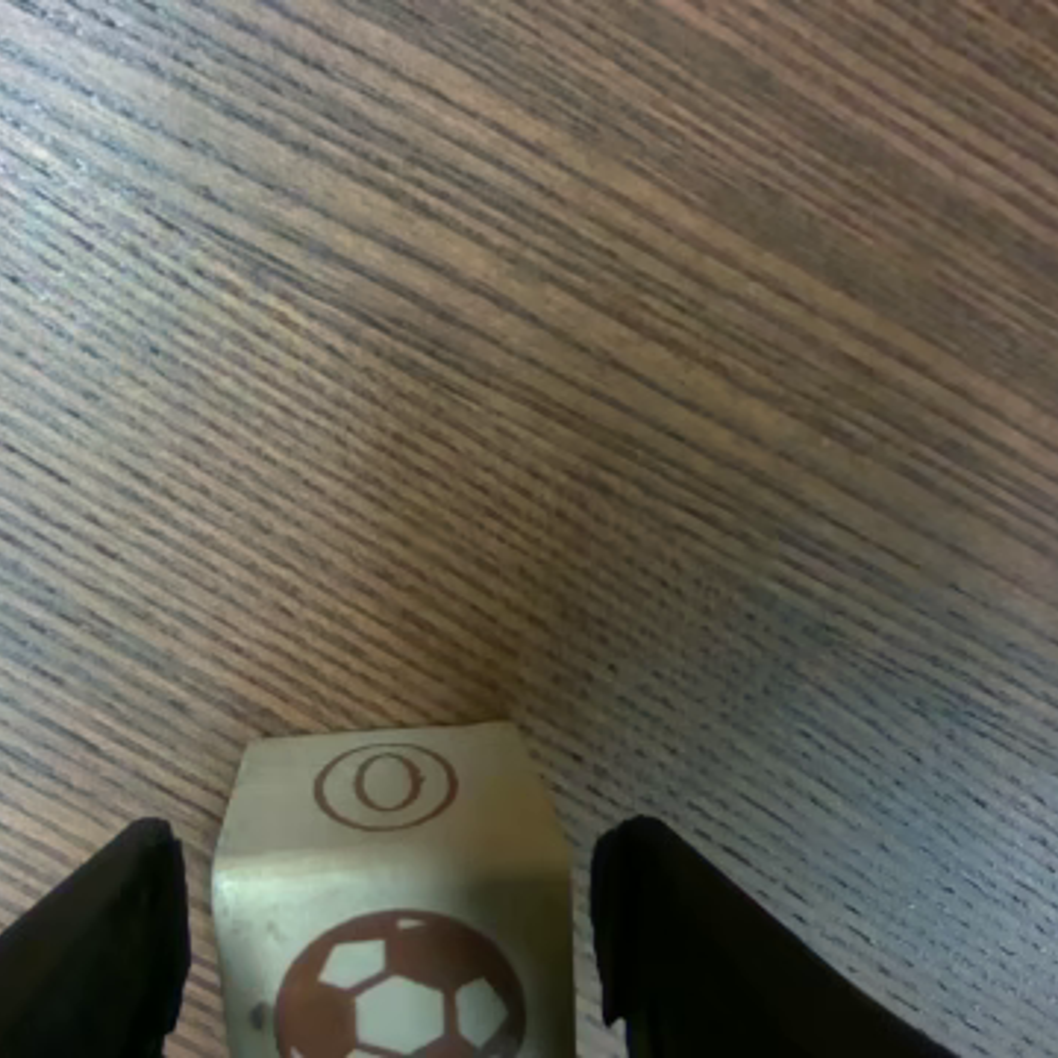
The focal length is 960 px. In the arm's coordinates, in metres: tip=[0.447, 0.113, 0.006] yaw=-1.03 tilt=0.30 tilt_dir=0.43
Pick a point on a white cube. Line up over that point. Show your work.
White cube: pixel (392, 865)
Where the gripper would land: (394, 869)
Gap right in the picture ≈ -0.001 m
Gap up in the picture ≈ 0.009 m
Picture right, in the arm's axes = (cos(yaw), sin(yaw)) = (cos(-1.03), sin(-1.03)) = (0.515, -0.857)
Picture up, in the arm's axes = (-sin(yaw), cos(yaw)) = (0.857, 0.515)
Move = gap right × picture right + gap up × picture up = -0.001 × (0.515, -0.857) + 0.009 × (0.857, 0.515) = (0.007, 0.005) m
Goal = tip + move = (0.447, 0.113) + (0.007, 0.005) = (0.454, 0.118) m
Length of the move = √(0.007² + 0.005²) = 0.009 m
Already lined up (within 0.02 m)? 0.009 < 0.02, so yes
